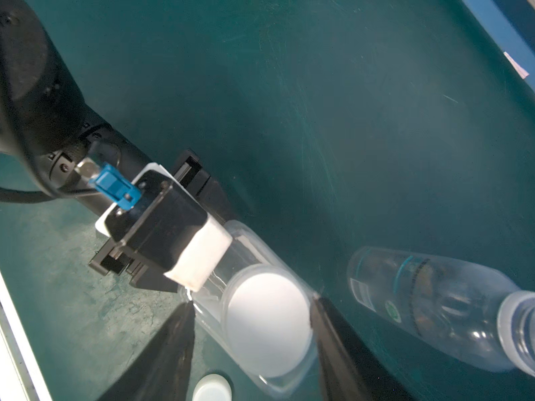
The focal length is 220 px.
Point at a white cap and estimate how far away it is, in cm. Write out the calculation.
Position in the image: (213, 387)
Endpoints: (195, 387), (230, 387)
Apparent size = 230 - 195 = 35 px
True size ≈ 3.6 cm
Distance = focal length × true size / apparent size = 220 × 3.6 / 35 = 22.6 cm
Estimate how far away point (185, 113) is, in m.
0.294
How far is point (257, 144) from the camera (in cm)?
29.5
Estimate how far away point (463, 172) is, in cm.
31.3
